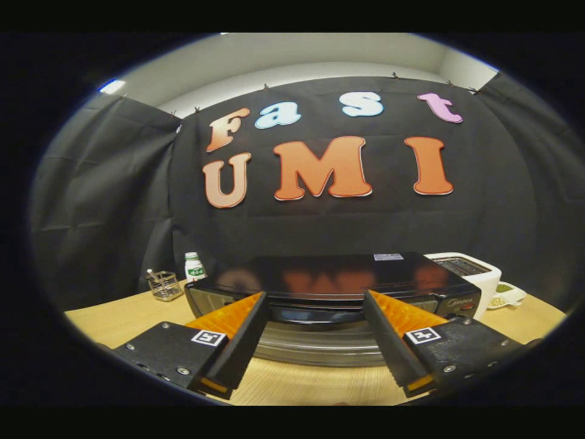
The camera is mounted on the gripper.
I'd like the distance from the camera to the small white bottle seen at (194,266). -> It's roughly 0.539 metres from the lens.
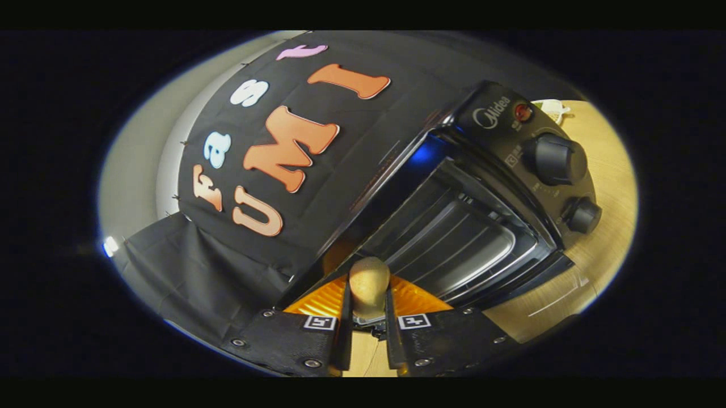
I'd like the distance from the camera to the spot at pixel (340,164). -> It's roughly 0.674 metres from the lens.
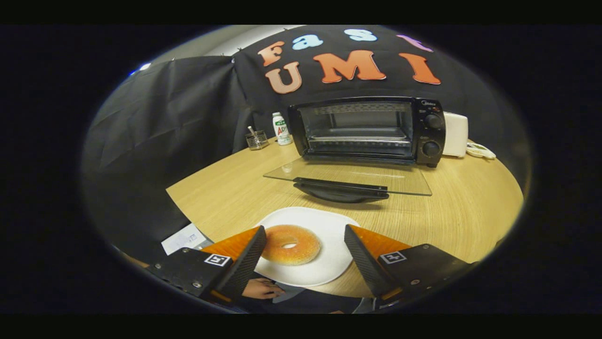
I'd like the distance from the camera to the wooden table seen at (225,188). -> It's roughly 0.409 metres from the lens.
